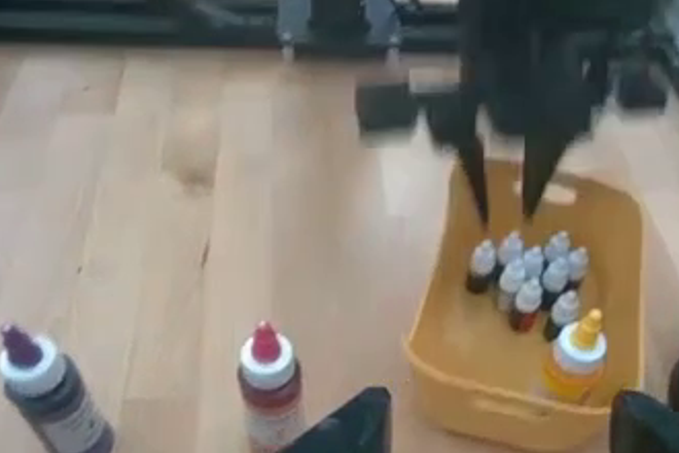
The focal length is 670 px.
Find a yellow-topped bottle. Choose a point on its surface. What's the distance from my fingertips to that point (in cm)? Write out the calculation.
Where the fingertips would meet: at (504, 433), depth ≈ 10.9 cm
Yellow-topped bottle: at (573, 369), depth ≈ 37.5 cm
Forward = object depth - fingertip depth = 37.5 - 10.9 = 26.6 cm
Right of the fingertips ≈ 6.4 cm
Down from the fingertips ≈ 0.9 cm
Total distance = √(forward² + right² + down²) = √(26.6² + 6.4² + 0.9²) = 27.4 cm
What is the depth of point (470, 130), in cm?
38.4
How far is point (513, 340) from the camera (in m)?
0.49
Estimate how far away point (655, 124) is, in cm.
68.8
